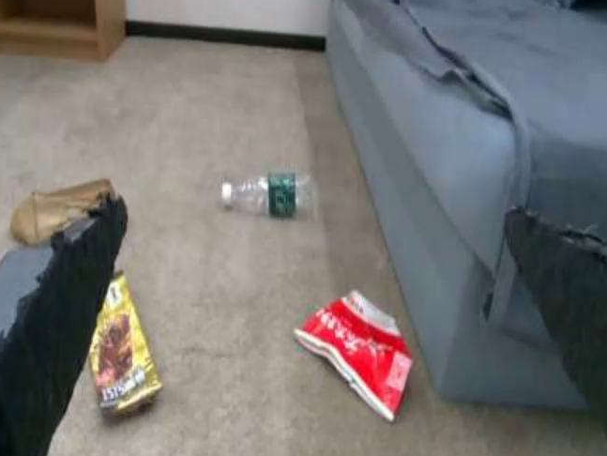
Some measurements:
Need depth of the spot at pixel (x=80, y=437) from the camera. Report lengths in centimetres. Somewhere near 52.5 centimetres.
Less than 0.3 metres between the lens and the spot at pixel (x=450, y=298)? No
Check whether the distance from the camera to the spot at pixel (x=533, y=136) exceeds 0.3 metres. Yes
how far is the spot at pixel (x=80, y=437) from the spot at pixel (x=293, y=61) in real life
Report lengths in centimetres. It's about 142.1 centimetres.
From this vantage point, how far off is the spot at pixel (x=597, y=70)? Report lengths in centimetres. I'd say 65.1 centimetres.
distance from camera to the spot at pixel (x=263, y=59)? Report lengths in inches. The spot at pixel (x=263, y=59) sits about 68.5 inches away.
